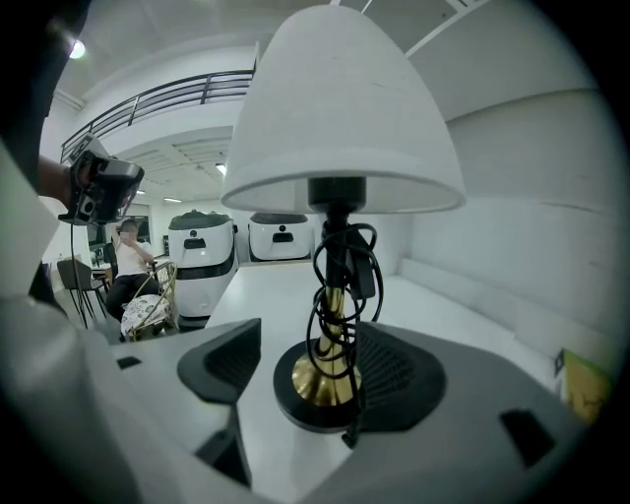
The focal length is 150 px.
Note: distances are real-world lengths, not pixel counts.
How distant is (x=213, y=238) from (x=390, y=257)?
3.704ft

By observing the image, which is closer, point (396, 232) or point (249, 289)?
point (249, 289)

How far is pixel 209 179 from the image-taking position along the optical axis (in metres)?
3.333

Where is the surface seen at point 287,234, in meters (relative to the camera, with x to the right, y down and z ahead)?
(-0.212, -0.140, 1.212)

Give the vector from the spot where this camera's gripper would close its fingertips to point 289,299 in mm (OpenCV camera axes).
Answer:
(-56, 74, 274)

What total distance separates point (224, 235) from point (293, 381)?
117.6 cm

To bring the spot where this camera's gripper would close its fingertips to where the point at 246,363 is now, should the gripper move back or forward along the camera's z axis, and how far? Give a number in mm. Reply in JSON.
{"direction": "back", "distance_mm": 38}

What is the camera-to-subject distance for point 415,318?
26.4 cm

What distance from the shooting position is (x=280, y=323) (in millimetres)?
284

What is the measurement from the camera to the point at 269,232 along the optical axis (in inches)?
45.73

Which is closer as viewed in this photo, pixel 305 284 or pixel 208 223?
pixel 305 284

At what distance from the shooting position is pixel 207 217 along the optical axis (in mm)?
965

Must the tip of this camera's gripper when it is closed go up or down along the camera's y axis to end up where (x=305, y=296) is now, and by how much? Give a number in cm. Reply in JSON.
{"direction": "down", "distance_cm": 7.0}

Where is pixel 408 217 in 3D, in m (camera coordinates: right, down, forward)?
(0.345, -0.127, 0.485)

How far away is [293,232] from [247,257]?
2.291ft

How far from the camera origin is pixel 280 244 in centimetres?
120.2

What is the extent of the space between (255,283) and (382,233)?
1.503 ft

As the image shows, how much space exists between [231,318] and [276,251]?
0.930 metres

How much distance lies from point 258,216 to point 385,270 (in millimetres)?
1087

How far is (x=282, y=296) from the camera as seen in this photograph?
0.397 m

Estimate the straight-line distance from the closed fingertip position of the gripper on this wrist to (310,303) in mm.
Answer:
268

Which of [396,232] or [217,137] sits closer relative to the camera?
[396,232]

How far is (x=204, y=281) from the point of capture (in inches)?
37.61

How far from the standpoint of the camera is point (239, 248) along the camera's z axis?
60.85 inches

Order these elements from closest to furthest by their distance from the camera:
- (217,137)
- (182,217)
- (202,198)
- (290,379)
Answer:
(290,379) → (182,217) → (217,137) → (202,198)

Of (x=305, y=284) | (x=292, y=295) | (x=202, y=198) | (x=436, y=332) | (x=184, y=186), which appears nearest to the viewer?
(x=436, y=332)

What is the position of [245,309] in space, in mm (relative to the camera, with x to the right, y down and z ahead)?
(-162, 138, 324)
